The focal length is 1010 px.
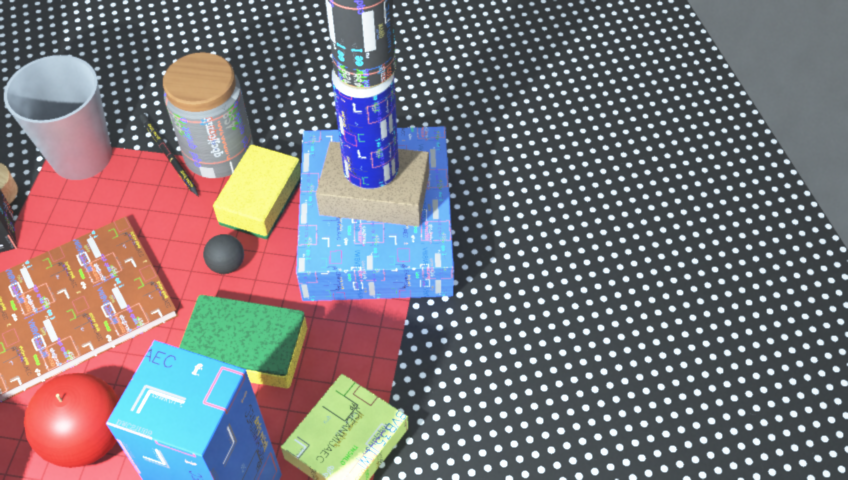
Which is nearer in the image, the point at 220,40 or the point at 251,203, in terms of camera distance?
the point at 251,203

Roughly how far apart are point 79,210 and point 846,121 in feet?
5.643

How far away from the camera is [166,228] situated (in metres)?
1.040

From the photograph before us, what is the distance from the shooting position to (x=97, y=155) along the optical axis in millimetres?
1060

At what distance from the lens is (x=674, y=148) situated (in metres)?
1.092

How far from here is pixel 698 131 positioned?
1105 mm

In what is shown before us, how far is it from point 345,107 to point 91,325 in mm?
330

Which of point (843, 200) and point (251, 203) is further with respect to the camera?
point (843, 200)

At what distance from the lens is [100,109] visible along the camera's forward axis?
103.1cm

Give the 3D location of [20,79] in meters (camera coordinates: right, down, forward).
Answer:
(-0.409, -0.163, 1.024)

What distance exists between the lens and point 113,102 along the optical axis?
114.1 cm

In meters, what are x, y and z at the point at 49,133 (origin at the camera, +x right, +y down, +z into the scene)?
(-0.370, -0.105, 0.998)

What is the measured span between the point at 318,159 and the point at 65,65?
280 mm

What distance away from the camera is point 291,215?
104.7 centimetres

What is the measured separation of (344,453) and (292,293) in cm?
19.1

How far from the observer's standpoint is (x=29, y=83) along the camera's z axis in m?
1.036

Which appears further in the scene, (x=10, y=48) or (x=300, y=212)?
(x=10, y=48)
